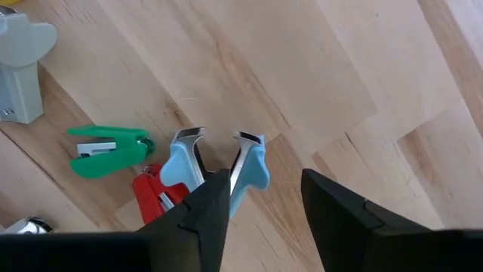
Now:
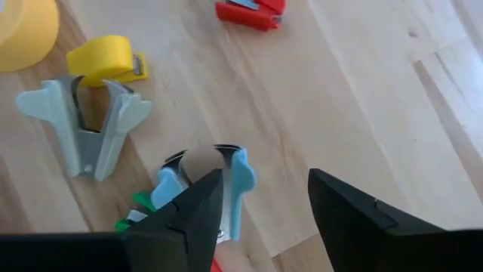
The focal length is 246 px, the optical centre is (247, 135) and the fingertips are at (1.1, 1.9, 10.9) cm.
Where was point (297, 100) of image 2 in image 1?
out of view
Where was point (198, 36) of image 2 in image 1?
out of view
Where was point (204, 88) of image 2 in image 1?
out of view
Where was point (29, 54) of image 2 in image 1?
out of view
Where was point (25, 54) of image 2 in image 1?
out of view
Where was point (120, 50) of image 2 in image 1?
out of view
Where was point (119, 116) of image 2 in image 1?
[1, 46]
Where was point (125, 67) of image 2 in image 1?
out of view
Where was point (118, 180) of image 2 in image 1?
[50, 118]
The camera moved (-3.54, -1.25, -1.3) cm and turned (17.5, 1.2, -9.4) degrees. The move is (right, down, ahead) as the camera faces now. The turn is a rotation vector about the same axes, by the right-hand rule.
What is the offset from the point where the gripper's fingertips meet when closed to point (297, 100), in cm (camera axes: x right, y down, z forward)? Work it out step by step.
Same point in image 1: out of view, so can't triangulate
Depth ~ 15.3 cm
Right of the camera = (x - centre x) * depth / focal length = (297 - 247) * 15.3 / 246 = 3.1 cm
Down from the camera = (y - centre y) * depth / focal length = (100 - 135) * 15.3 / 246 = -2.2 cm
Offset = (right, down, depth) - fingertips = (3.1, -2.2, 15.3) - (1.1, 1.9, 10.9) = (2.0, -4.1, 4.4) cm
Between the fingers? no
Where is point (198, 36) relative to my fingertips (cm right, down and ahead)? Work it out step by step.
Same point in image 1: out of view, so can't triangulate
Depth ~ 15.3 cm
Right of the camera = (x - centre x) * depth / focal length = (198 - 247) * 15.3 / 246 = -3.0 cm
Down from the camera = (y - centre y) * depth / focal length = (36 - 135) * 15.3 / 246 = -6.2 cm
Offset = (right, down, depth) - fingertips = (-3.0, -6.2, 15.3) - (1.1, 1.9, 10.9) = (-4.1, -8.1, 4.4) cm
Between the fingers? no
